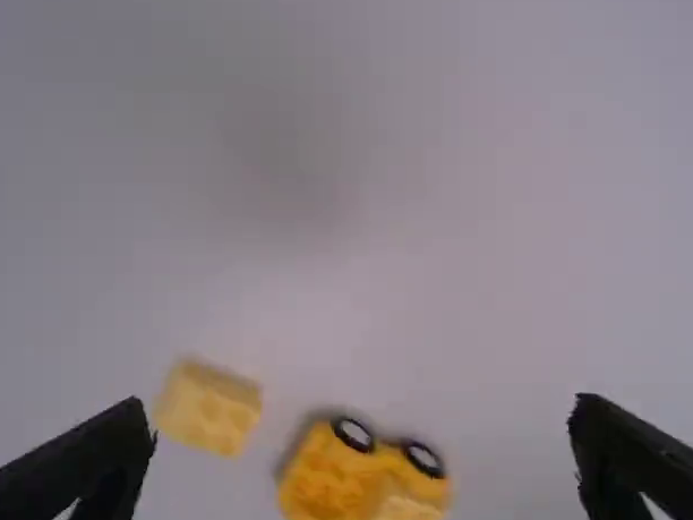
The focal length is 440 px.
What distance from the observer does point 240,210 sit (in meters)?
0.217

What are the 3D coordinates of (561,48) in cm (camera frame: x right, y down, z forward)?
(11.3, -11.2, 22.7)

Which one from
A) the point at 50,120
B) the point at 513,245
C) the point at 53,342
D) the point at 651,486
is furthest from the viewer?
the point at 513,245

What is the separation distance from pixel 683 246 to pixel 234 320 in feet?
0.930

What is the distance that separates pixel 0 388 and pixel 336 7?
0.240 meters

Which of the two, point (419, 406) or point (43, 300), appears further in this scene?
point (419, 406)

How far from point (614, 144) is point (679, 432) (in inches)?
9.08

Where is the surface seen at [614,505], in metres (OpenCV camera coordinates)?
(0.050, 0.045, 0.079)

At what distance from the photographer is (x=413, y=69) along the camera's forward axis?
21.5 centimetres

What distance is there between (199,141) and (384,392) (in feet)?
0.556

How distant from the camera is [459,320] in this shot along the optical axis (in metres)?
0.257

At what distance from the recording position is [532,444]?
0.295m

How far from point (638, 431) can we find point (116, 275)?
0.213 metres

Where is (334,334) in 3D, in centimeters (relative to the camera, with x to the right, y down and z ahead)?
(-0.6, 4.1, 24.4)

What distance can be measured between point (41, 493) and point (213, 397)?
0.529ft

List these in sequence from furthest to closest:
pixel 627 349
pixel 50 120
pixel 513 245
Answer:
1. pixel 627 349
2. pixel 513 245
3. pixel 50 120

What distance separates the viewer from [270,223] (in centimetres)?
22.1

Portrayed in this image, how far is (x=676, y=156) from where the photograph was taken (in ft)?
0.851

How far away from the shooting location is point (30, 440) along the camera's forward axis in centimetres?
22.6

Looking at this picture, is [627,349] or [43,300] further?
[627,349]

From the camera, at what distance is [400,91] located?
217mm

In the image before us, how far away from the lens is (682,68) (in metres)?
0.245

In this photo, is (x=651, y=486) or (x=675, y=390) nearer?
(x=651, y=486)
